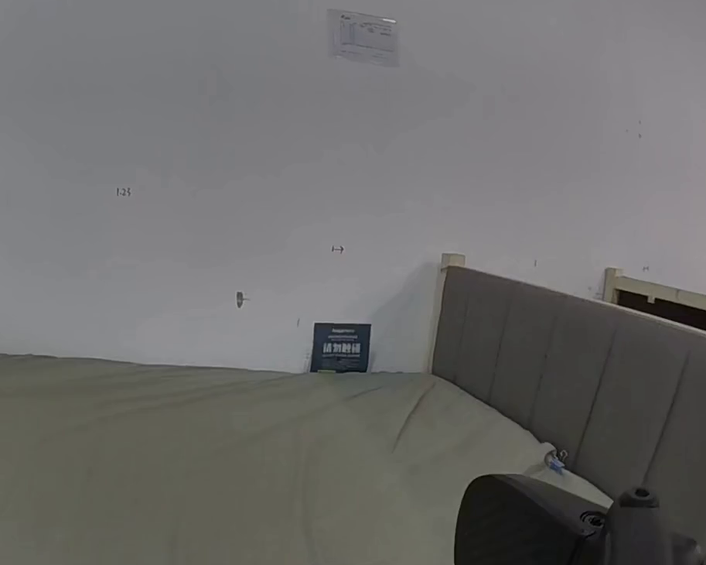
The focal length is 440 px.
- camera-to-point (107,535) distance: 43.0 cm
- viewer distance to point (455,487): 66.8 cm
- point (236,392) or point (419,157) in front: point (236,392)
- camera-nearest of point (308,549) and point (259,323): point (308,549)
